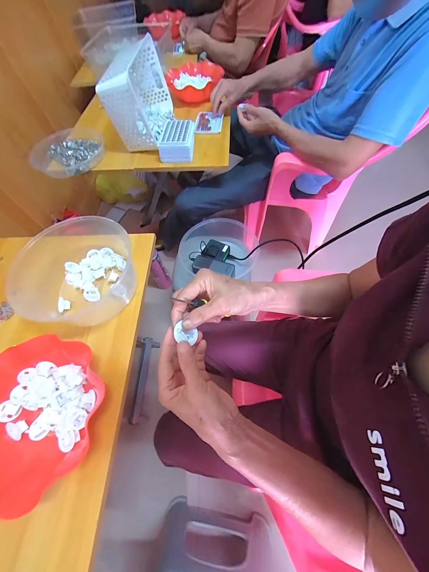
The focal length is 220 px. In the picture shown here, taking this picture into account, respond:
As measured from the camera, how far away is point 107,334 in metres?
0.455

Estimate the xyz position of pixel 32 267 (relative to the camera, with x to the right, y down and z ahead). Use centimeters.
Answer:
(-36.8, -3.7, 44.3)

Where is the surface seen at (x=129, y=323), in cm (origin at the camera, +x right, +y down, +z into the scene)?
(-18.5, 8.1, 47.4)

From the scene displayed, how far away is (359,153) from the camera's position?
57.6 cm

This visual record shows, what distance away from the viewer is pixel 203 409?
22.7 centimetres

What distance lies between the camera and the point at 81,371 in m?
0.382

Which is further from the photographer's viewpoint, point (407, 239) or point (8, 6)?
point (8, 6)

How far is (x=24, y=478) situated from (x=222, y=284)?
1.320 feet

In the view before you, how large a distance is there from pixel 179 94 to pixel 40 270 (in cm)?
82.6

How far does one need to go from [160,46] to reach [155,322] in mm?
1419

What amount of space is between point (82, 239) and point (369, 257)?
1148 millimetres

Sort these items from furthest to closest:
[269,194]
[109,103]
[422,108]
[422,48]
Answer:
[269,194] > [109,103] > [422,108] > [422,48]

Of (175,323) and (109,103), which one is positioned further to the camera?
(109,103)

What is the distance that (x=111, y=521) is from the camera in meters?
0.670

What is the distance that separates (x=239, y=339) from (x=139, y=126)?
674 millimetres

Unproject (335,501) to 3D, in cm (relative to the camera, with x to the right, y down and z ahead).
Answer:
(13.4, 23.7, 24.0)

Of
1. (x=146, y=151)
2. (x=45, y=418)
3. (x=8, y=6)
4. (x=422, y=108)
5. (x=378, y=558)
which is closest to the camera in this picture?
(x=378, y=558)

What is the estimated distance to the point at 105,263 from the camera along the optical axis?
50.9cm

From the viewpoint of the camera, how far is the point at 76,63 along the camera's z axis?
109.8cm

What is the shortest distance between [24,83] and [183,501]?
1620 millimetres

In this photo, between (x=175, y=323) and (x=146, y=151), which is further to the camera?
(x=146, y=151)

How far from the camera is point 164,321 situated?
3.493ft

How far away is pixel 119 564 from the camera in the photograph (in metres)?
0.629
